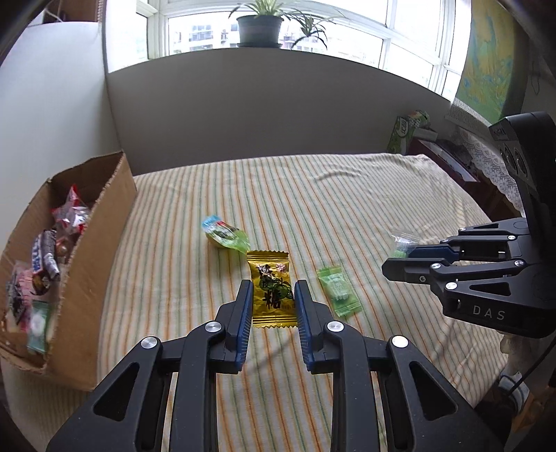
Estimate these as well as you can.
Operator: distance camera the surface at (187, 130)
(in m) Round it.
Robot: Estimated at 0.61 metres.
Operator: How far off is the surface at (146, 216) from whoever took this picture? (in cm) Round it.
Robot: The surface at (146, 216) sits about 22 centimetres away.
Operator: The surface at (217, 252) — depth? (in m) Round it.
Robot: Approximately 0.19 metres.
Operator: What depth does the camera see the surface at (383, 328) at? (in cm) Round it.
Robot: Estimated at 15 centimetres.
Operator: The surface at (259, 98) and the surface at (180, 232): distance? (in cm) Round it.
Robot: The distance is about 58 centimetres.
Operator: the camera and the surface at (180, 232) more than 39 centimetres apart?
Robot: no
